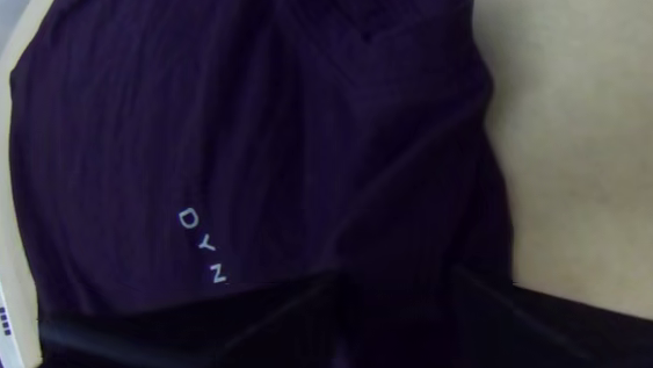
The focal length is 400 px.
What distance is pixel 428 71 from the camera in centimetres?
12.7

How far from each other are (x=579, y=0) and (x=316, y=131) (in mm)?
120

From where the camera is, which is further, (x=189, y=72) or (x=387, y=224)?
(x=189, y=72)

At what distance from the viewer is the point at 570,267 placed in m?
0.127

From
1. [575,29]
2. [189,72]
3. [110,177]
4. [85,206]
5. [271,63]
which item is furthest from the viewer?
[85,206]

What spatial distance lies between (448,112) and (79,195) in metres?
0.320

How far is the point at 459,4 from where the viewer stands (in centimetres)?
12.4

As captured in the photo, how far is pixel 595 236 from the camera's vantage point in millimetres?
121

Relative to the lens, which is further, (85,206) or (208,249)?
(85,206)

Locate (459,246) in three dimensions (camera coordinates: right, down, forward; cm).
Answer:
(4.6, 2.2, 13.3)

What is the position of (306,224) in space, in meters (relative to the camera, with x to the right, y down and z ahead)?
(-0.009, 0.017, 0.170)

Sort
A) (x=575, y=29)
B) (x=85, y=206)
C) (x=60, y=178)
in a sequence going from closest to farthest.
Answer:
(x=575, y=29) → (x=85, y=206) → (x=60, y=178)

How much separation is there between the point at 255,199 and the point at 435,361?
0.102 metres

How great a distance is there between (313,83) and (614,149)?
122 mm

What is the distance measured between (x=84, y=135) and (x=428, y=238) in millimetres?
307

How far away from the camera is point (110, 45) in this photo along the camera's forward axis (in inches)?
10.90

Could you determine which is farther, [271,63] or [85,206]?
[85,206]

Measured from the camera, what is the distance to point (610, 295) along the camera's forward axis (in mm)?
118

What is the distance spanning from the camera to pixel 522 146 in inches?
5.30

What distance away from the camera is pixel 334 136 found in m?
0.156

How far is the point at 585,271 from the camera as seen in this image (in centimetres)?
12.3

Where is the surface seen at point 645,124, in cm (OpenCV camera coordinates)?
(11.4, -2.2, 10.9)

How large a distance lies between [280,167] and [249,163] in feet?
0.050
